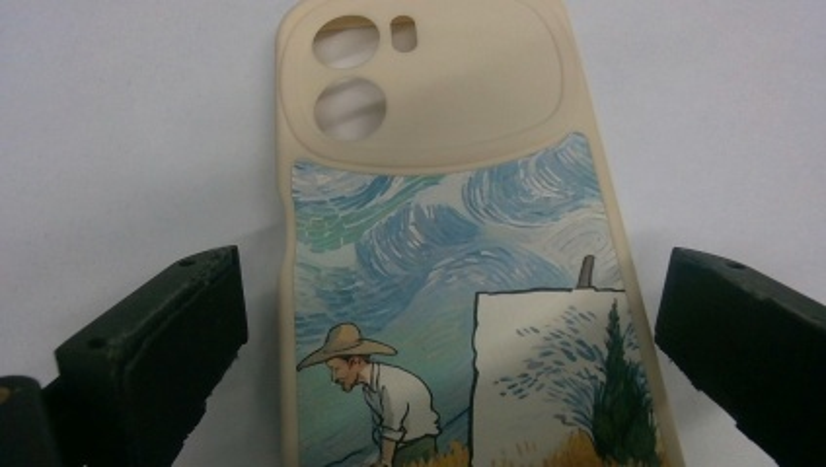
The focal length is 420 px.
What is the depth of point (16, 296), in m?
0.113
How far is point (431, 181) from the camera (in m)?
0.110
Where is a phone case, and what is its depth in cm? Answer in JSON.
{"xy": [468, 357], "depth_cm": 9.7}
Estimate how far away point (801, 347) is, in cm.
6.2
